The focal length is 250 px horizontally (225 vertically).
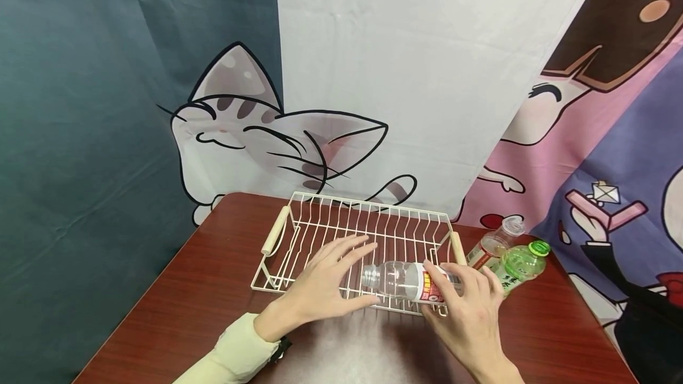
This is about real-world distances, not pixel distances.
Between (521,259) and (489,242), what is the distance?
8.3 centimetres

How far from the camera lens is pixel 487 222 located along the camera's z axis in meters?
0.761

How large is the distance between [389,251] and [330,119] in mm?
406

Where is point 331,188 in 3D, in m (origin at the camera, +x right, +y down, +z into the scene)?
(-0.030, -0.013, 0.750)

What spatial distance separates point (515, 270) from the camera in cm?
48.4

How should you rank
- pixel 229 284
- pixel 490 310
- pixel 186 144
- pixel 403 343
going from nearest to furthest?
pixel 490 310, pixel 403 343, pixel 229 284, pixel 186 144

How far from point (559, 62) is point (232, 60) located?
715 mm

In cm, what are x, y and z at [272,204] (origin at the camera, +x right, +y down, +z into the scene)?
(-21.6, 4.4, 78.6)

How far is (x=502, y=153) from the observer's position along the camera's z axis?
23.60 inches

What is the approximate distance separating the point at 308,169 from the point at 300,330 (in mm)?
431

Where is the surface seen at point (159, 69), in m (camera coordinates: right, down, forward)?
(-0.360, -0.268, 0.497)

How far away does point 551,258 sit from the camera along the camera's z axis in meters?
0.701

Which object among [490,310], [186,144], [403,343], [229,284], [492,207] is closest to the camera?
[490,310]

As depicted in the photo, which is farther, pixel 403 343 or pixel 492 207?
pixel 492 207

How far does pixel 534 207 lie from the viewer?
0.705m

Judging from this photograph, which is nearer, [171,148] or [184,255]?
[171,148]

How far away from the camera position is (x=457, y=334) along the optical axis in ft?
1.117

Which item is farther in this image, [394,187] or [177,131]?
[394,187]

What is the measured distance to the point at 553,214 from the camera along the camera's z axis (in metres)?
0.690

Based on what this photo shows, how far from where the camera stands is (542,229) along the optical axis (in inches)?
28.82

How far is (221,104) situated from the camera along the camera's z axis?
60.4cm

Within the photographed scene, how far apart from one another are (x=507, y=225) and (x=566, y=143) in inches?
10.34

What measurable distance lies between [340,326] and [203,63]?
67.1 centimetres
